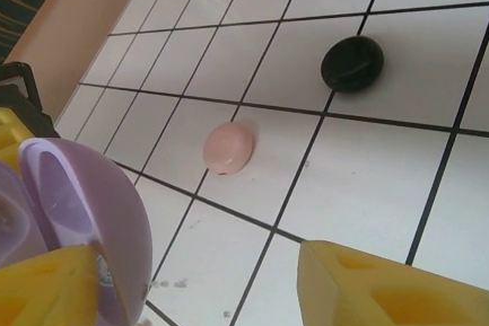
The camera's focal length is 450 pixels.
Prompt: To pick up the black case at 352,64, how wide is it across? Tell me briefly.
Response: Around 0.049 m across.

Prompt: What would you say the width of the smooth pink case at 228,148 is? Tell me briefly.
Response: Close to 0.045 m.

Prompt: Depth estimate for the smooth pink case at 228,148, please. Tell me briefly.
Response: Its depth is about 0.390 m.

